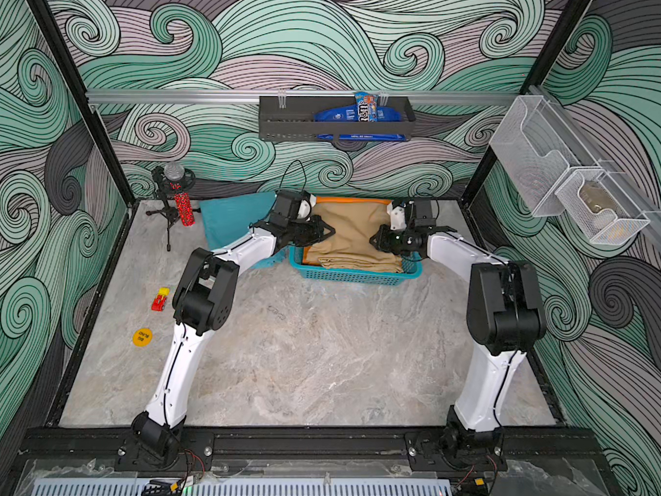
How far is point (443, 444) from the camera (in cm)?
73.0
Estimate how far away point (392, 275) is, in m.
0.94
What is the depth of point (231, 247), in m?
0.70
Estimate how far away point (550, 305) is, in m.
0.90
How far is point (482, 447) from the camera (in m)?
0.65
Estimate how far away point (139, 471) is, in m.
0.72
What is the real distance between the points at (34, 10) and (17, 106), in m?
0.23
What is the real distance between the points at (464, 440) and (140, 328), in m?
0.77
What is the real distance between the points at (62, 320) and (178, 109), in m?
0.65
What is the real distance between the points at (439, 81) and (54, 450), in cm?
127.8
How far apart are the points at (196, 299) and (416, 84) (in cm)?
80.6
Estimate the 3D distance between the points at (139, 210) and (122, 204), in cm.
8.4
